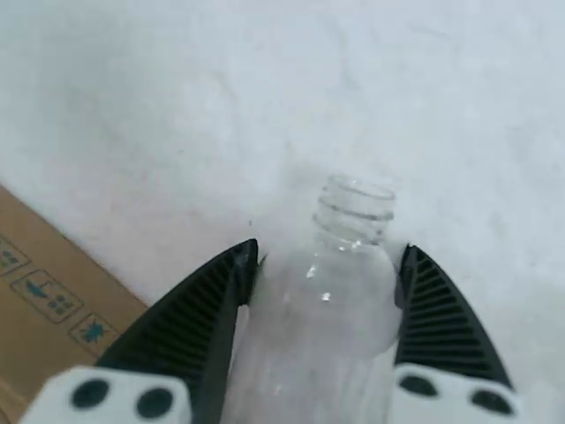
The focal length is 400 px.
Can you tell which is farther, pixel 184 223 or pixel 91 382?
pixel 184 223

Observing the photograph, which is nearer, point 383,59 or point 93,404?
point 93,404

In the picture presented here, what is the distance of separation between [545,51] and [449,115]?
0.032 m

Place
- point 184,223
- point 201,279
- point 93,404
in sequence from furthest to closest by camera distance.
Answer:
point 184,223, point 201,279, point 93,404

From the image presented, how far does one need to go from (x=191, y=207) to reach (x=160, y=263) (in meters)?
0.029

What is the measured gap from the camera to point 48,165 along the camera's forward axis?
0.165m

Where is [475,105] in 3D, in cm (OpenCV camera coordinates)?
(5.9, -3.4, 12.8)

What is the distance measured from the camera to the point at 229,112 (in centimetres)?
14.5

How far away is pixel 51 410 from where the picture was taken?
0.068m

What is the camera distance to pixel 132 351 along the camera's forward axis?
8.6cm

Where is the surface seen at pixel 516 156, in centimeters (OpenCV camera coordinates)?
(7.3, -1.8, 12.9)

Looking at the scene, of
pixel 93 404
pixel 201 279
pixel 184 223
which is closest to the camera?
pixel 93 404

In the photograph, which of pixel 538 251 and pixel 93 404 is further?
pixel 538 251

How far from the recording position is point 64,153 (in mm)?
163

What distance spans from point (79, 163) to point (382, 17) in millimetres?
127

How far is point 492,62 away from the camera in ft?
0.408

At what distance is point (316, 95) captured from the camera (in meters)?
0.138

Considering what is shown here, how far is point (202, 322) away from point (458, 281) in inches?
3.63

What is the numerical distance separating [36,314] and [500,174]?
0.515ft

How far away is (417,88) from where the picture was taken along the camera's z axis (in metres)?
0.131

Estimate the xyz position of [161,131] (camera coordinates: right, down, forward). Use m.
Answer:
(-0.049, -0.031, 0.153)

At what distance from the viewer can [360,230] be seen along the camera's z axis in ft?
0.460

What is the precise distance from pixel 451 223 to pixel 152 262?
11.7 centimetres
